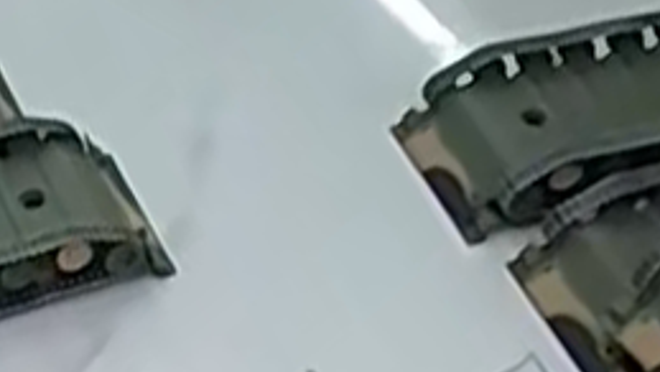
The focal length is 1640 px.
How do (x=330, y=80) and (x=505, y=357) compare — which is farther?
(x=330, y=80)

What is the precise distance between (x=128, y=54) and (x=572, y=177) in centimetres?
25.4

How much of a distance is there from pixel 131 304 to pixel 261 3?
0.255 meters

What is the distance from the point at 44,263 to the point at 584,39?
14.5 cm

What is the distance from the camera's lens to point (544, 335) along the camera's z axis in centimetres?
35.6

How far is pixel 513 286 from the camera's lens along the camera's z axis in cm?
36.4

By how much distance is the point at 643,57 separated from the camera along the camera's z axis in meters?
0.412

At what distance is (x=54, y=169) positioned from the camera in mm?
370

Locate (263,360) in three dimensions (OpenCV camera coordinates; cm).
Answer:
(-1.4, 3.7, 34.5)

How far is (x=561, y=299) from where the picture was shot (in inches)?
14.09

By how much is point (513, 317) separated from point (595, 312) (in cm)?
1.9

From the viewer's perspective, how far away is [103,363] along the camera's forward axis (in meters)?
0.343

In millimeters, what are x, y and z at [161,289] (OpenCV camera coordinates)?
(-37, 23, 360)

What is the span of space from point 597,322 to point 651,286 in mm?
15

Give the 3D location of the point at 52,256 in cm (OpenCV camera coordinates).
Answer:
(-5.8, 1.5, 34.2)

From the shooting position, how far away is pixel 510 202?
371 mm

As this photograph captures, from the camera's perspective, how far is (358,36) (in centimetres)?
60.0

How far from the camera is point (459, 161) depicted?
1.272 feet

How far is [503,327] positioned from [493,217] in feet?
0.101
